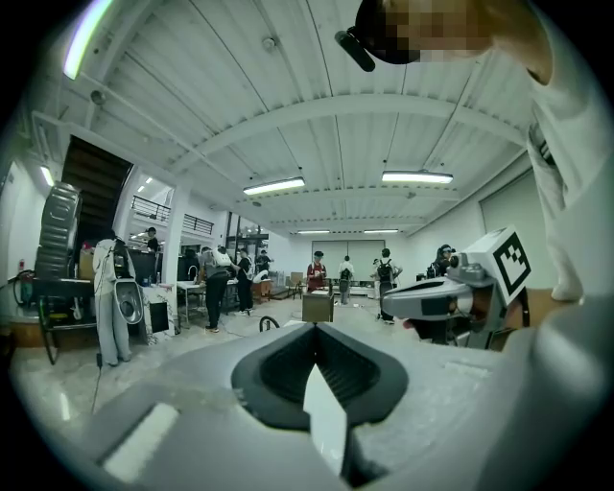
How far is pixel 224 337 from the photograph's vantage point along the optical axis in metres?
1.893

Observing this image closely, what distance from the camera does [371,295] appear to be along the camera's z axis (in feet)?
16.745

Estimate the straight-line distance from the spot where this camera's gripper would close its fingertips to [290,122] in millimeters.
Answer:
1721

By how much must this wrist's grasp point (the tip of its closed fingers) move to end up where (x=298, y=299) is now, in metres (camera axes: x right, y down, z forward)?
(-0.408, 1.788, 4.869)

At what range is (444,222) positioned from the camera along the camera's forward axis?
9.856ft

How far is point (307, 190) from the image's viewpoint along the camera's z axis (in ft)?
9.702

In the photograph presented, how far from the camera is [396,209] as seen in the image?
3495 mm

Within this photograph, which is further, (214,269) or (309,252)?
(309,252)

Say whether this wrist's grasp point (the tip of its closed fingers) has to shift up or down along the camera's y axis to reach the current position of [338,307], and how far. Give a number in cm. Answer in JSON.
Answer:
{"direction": "down", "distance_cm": 166.6}

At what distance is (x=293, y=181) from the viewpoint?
210.5cm

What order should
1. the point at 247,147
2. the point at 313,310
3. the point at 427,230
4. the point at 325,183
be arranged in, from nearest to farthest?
the point at 247,147, the point at 313,310, the point at 325,183, the point at 427,230

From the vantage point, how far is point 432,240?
3544 millimetres

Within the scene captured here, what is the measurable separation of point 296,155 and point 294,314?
3.358 meters

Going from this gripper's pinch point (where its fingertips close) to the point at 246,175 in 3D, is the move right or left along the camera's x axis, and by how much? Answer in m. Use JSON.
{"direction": "left", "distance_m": 1.194}

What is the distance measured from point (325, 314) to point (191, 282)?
100.69 inches

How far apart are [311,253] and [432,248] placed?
386.3 cm

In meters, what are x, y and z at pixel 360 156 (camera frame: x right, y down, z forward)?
(0.737, -1.346, 1.863)

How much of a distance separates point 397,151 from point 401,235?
3.517m

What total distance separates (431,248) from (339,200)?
10.338ft

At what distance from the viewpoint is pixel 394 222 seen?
13.174 feet

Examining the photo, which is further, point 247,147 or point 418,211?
point 418,211

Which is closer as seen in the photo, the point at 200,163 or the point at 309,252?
the point at 200,163

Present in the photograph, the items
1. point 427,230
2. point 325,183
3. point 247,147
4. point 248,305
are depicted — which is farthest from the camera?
point 427,230

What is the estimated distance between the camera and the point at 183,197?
2079 mm

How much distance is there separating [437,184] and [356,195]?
1670 millimetres

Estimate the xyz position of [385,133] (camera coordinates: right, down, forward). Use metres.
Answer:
(0.922, -1.409, 1.389)

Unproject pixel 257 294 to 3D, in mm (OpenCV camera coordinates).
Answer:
(-1613, 1443, 4194)
